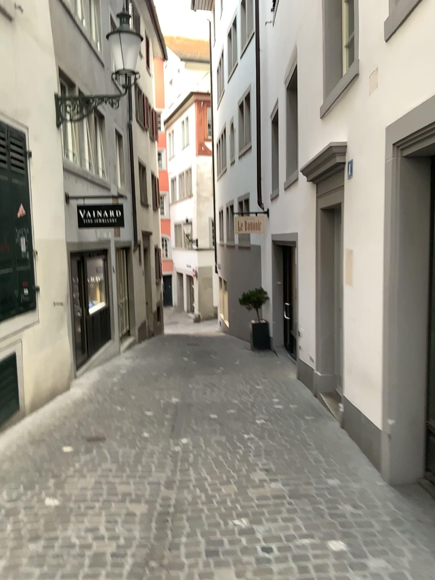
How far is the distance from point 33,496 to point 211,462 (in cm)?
137

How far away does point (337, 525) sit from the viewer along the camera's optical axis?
2.85m

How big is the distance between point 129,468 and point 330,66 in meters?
4.12

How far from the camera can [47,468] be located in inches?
151

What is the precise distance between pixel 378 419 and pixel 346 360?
1021mm

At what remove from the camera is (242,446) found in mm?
4344

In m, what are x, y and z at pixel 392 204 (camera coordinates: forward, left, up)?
(3.21, -1.15, 0.56)

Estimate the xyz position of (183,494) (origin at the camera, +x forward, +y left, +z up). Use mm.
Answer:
(3377, 243, -1432)

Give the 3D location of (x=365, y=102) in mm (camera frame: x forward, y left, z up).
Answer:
(3717, -1122, 1429)

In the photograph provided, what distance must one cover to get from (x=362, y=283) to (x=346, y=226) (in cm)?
66

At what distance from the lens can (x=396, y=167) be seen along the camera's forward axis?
316cm

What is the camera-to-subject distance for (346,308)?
4.56 meters

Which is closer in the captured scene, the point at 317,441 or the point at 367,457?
the point at 367,457

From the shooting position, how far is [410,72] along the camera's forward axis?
2.84 meters

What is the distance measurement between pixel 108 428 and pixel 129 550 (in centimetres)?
234

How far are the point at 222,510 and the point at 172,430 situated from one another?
5.93 ft

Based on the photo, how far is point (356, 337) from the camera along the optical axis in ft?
14.1

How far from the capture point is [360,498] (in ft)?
10.5

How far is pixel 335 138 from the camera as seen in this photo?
4621 millimetres
